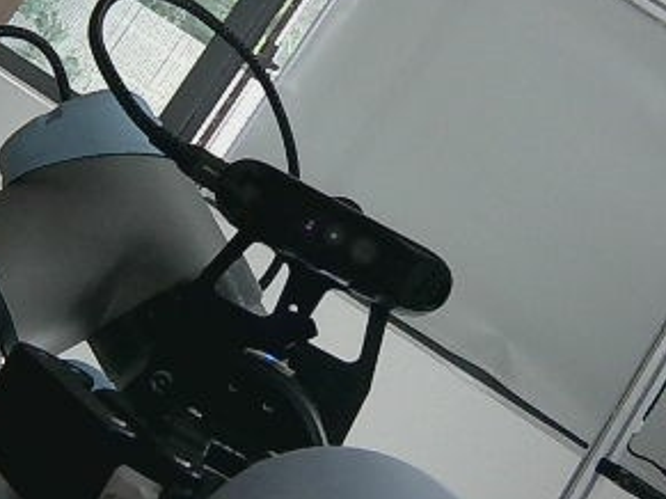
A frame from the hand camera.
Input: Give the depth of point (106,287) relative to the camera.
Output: 48.5 cm.
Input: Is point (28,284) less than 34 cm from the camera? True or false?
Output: False.
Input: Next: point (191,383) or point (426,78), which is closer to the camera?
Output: Point (191,383).
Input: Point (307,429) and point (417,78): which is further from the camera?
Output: Point (417,78).
